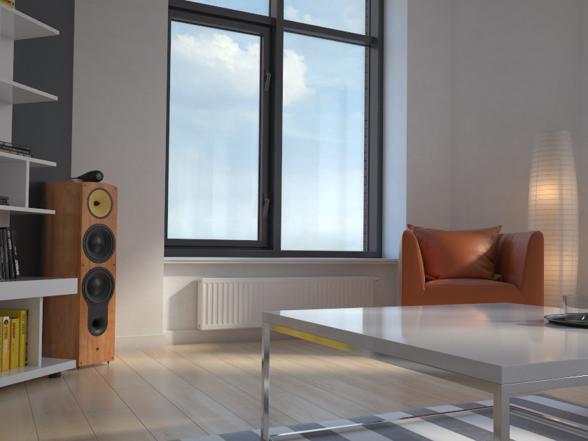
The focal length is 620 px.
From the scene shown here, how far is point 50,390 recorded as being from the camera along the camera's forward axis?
112 inches

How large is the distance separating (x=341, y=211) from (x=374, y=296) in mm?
782

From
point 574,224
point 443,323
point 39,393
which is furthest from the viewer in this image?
point 574,224

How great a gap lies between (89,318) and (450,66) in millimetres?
3564

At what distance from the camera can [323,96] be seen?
206 inches

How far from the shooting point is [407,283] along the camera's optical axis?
153 inches

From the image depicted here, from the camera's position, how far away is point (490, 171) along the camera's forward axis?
5.08 meters

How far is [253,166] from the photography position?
16.1ft

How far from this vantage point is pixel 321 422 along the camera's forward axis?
7.53 ft

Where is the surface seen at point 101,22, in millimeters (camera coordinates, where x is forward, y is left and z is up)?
(4005, 1225, 1265)

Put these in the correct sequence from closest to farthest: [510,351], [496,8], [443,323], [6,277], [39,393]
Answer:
[510,351] < [443,323] < [39,393] < [6,277] < [496,8]

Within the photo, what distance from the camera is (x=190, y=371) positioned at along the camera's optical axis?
3315mm

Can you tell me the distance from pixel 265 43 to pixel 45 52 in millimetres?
1817

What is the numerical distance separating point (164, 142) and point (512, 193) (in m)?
2.79

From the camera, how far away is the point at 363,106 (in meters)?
5.39

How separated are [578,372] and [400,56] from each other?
4.29 meters

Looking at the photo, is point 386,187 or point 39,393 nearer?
point 39,393

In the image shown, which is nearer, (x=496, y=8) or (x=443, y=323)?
(x=443, y=323)

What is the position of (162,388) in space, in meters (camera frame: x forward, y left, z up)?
(2.89, 0.62, -0.79)

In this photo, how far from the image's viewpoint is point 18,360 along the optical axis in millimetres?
2980

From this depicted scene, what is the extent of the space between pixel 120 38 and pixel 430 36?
253 centimetres

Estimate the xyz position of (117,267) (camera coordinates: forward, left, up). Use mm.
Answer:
(3977, 1129, -302)

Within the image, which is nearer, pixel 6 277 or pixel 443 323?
pixel 443 323
